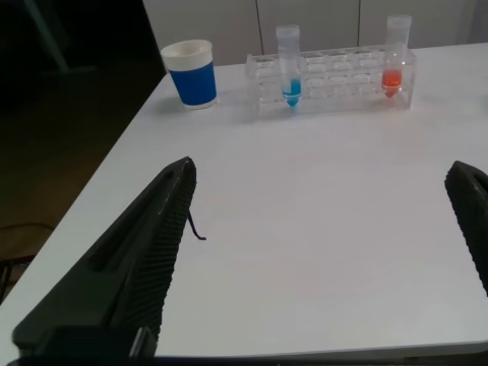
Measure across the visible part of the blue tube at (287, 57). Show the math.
Actual span ≈ 10.6 cm
Edges: (287, 26), (289, 105)
Span in pixels = √((289 - 287)² + (105 - 26)²) = 79 px
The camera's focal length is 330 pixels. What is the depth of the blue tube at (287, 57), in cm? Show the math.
Depth = focal length × actual span / span in pixels = 330 × 10.6 / 79 = 44.3 cm
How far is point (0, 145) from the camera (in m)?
2.145
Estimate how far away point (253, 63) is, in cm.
49.6
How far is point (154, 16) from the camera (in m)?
1.199
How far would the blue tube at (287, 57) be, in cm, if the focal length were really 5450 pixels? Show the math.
Depth = focal length × actual span / span in pixels = 5450 × 10.6 / 79 = 731.3 cm
